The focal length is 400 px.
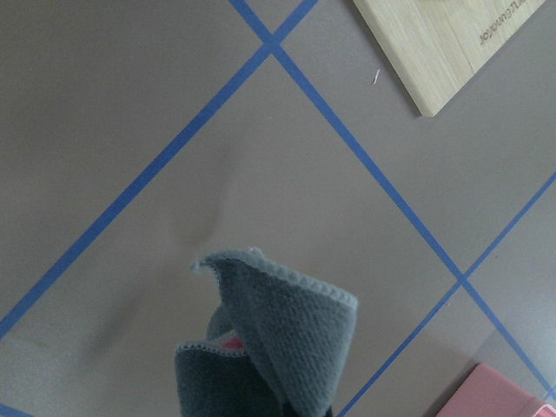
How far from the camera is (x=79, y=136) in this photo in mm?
310

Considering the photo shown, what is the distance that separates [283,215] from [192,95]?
0.14 m

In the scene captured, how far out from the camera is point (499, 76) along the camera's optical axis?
0.45m

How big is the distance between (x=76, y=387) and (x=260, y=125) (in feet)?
0.97

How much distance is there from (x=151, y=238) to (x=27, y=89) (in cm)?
14.7

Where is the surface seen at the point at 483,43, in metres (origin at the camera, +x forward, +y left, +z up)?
(0.408, -0.207, 0.170)

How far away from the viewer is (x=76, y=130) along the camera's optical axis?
0.31m

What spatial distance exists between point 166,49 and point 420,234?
340mm

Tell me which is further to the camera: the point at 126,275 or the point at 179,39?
the point at 126,275

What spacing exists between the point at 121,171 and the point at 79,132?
0.04 m

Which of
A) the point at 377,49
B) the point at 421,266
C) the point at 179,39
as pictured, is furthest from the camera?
the point at 421,266

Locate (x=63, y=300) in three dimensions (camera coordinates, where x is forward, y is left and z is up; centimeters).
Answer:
(34.4, 18.3, -7.6)

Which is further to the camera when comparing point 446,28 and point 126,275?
point 446,28

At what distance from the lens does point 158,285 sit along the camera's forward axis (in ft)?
1.22

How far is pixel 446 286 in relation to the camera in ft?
1.73

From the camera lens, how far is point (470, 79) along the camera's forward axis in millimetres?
433

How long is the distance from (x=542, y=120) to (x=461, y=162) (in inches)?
5.13

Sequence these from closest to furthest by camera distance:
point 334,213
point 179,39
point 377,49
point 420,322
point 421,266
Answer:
point 179,39, point 377,49, point 334,213, point 421,266, point 420,322

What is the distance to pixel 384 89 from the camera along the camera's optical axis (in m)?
0.40

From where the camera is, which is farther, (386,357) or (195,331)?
(386,357)

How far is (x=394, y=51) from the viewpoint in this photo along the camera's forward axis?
376mm

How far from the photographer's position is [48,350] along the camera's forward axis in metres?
0.35

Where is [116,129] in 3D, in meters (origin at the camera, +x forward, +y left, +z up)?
(0.317, 0.127, 0.064)
